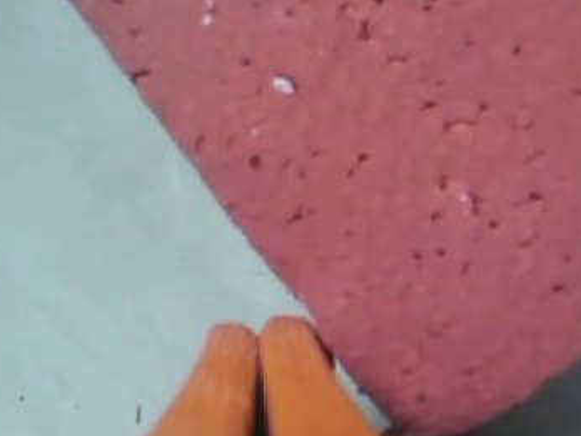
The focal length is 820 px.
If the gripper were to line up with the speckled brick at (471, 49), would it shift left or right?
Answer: I'd say right.
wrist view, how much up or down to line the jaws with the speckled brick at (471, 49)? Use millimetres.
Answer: Just 49 millimeters up.
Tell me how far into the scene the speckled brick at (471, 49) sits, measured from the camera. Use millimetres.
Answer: 107 millimeters or so.
